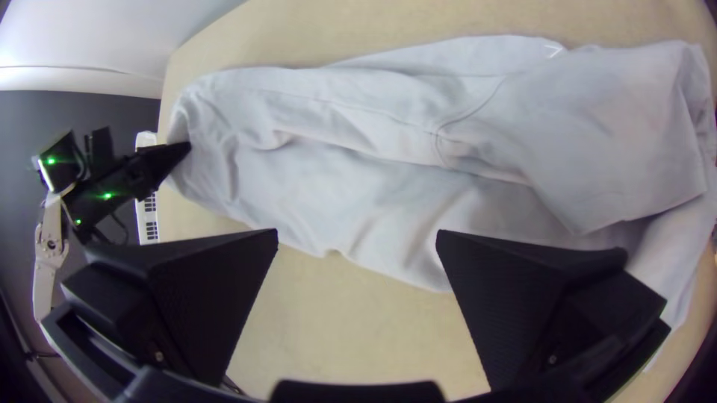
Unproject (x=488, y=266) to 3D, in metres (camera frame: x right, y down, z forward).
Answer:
(0.039, 0.029, 0.068)

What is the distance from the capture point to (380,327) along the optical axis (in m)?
0.195

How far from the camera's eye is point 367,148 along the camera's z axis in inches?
6.75

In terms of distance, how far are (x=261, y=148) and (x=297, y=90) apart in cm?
6.4

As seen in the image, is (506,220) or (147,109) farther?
(147,109)

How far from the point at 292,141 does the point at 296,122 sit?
19mm

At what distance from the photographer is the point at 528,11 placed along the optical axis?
0.412 ft

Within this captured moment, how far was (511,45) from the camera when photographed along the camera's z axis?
120 mm

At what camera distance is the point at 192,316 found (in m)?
0.049

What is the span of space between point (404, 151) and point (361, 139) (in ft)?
0.109

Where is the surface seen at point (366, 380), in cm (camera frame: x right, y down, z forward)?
(0.8, 22.2, 20.4)

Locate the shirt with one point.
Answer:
(314, 186)

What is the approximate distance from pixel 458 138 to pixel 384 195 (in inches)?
2.34

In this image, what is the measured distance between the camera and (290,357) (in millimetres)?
263

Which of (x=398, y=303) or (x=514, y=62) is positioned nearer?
(x=514, y=62)

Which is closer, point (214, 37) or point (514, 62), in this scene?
point (514, 62)

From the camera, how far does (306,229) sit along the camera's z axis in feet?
0.711

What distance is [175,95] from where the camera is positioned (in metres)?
0.439
